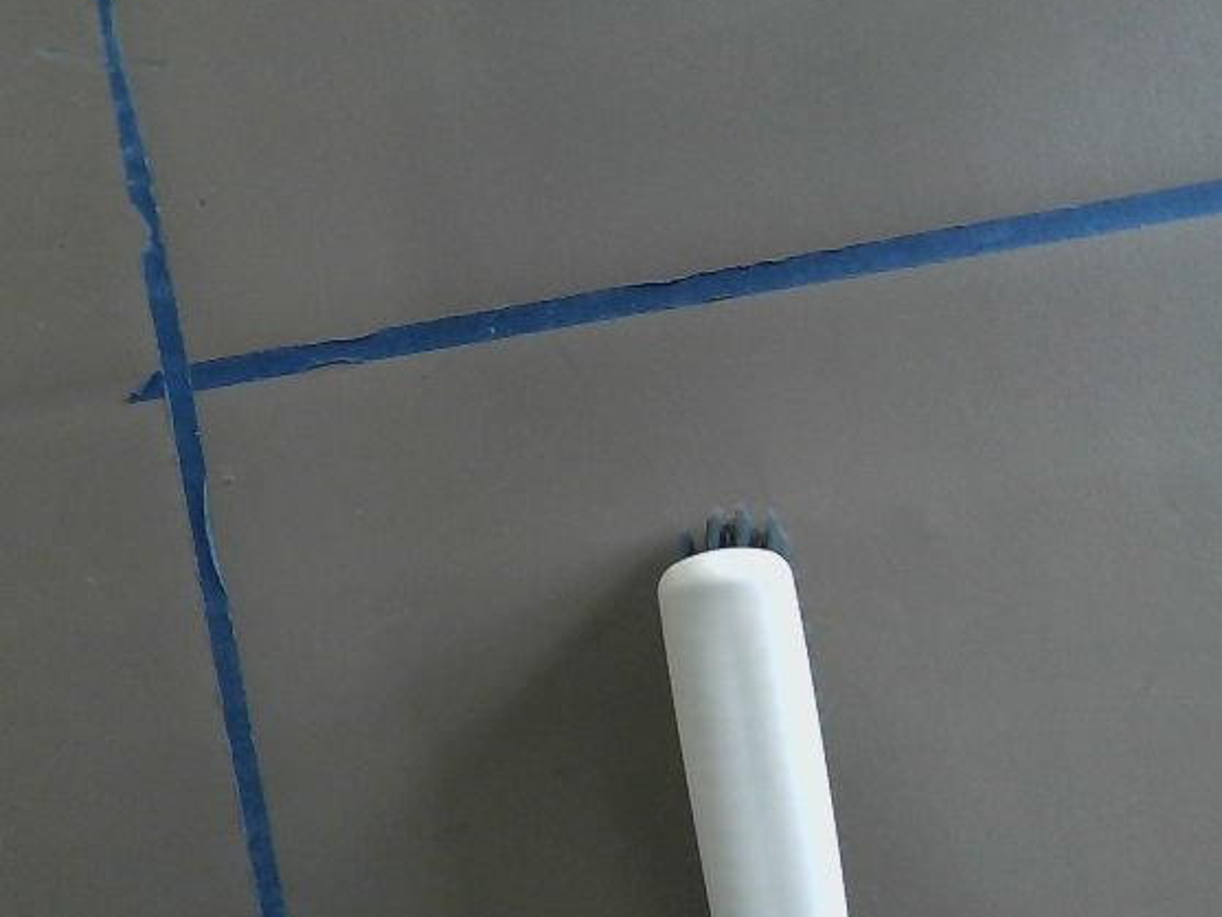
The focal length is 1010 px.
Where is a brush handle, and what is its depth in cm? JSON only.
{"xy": [733, 635], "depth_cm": 28.1}
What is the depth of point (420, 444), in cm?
34.7
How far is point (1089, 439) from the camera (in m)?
0.325
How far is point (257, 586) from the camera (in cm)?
35.7
